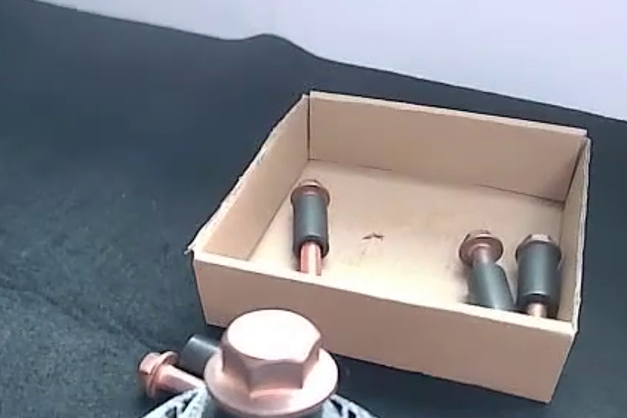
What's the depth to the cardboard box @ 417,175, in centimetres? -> 38.3
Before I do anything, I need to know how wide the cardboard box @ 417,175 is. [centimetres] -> 15.8
